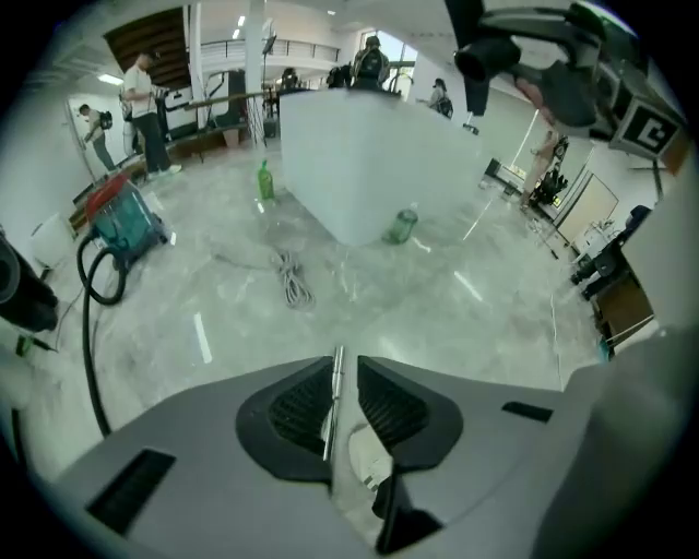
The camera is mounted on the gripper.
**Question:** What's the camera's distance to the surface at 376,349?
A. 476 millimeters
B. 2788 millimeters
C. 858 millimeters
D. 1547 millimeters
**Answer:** A. 476 millimeters

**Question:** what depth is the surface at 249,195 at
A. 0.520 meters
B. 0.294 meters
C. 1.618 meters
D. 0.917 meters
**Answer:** D. 0.917 meters

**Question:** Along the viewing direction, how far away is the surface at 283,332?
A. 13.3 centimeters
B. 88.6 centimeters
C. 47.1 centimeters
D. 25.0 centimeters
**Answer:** C. 47.1 centimeters

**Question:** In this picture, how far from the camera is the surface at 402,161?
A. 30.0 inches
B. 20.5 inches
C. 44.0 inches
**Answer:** B. 20.5 inches

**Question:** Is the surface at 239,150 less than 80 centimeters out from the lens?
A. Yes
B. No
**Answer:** B. No

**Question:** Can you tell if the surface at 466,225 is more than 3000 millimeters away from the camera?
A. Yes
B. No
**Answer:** B. No

